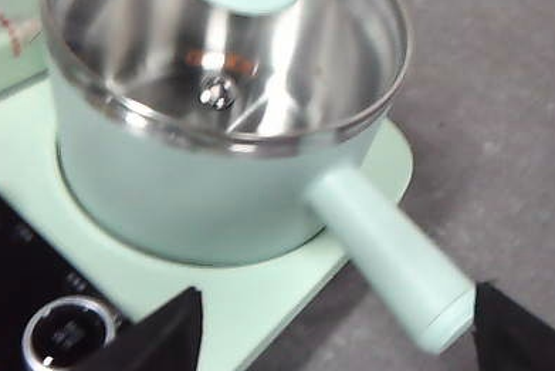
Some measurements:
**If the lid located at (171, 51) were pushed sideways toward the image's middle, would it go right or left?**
Right.

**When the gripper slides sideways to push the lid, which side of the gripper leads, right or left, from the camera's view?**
Left.

